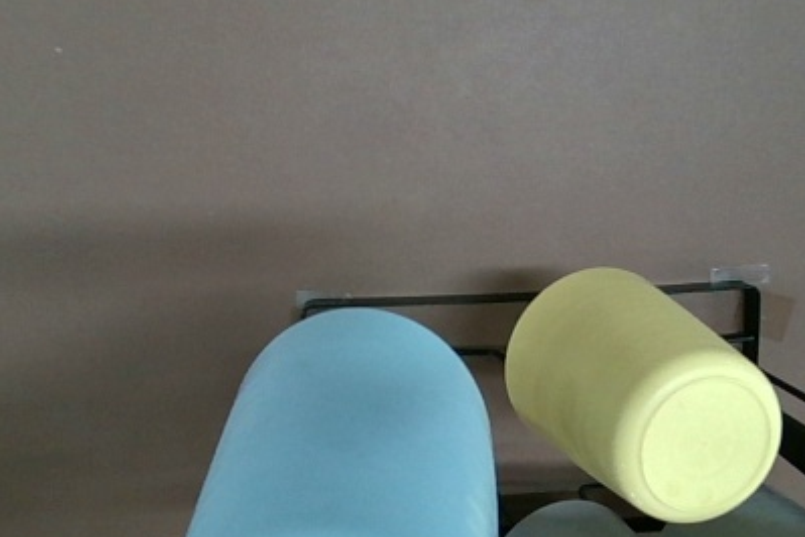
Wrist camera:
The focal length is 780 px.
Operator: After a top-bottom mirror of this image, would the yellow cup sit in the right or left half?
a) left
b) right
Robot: b)
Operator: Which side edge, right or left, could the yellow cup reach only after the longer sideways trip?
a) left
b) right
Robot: a)
